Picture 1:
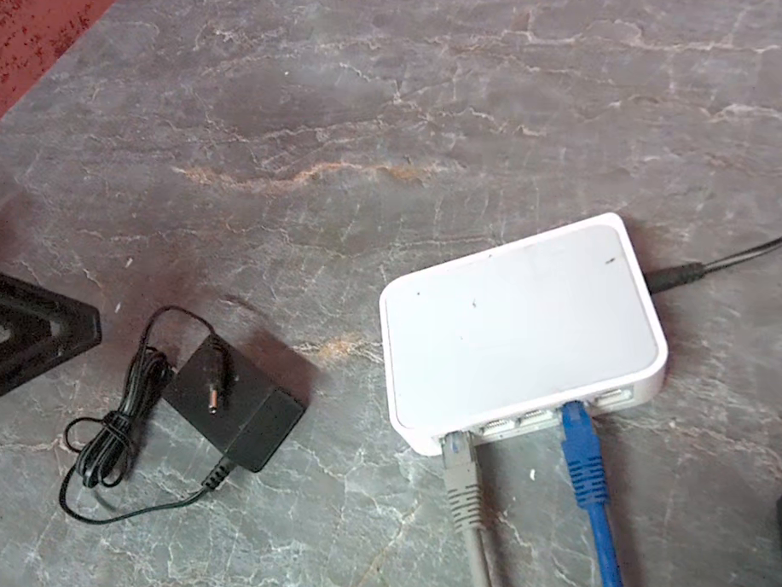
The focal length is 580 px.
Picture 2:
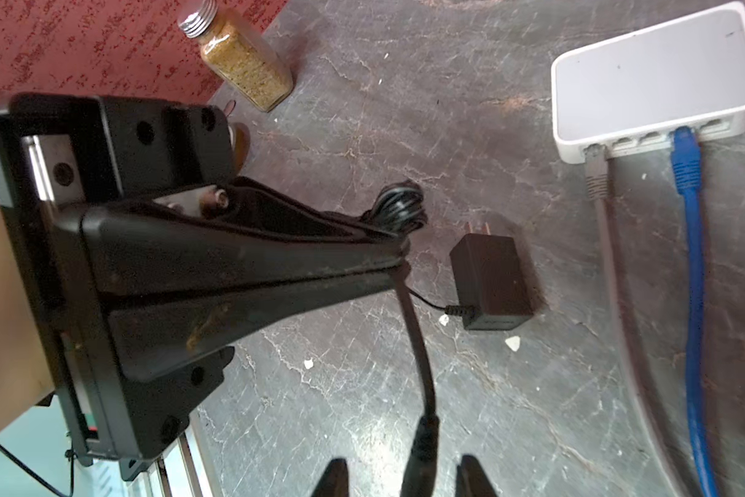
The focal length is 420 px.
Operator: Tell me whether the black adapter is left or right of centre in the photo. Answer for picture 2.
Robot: right
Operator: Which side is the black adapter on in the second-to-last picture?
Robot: left
